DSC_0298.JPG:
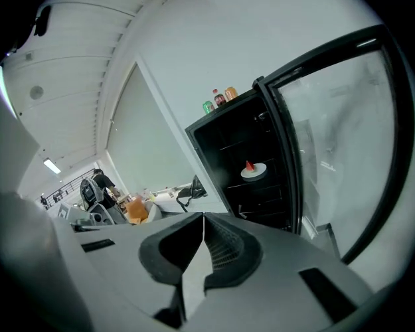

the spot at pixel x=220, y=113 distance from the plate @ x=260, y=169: 37.8cm
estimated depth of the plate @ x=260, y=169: 53.7cm
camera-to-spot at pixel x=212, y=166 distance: 50.9cm
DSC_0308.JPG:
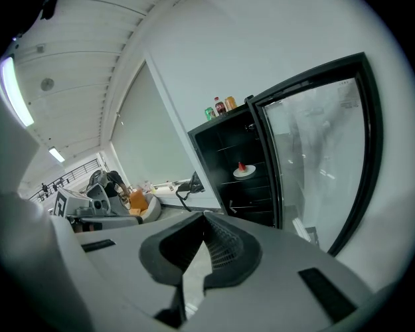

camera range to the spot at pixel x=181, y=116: 95.4cm
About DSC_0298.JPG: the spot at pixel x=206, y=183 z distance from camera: 109.9cm
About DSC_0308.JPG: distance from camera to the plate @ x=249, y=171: 63.2cm
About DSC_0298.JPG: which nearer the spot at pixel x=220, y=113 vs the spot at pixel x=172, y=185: the spot at pixel x=220, y=113
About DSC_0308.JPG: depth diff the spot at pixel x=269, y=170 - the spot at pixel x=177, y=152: -94.2cm
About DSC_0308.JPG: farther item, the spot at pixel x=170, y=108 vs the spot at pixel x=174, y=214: the spot at pixel x=174, y=214
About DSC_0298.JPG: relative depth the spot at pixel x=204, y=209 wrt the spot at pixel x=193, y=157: 29.7cm
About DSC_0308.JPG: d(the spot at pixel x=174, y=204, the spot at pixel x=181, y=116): 148.0cm
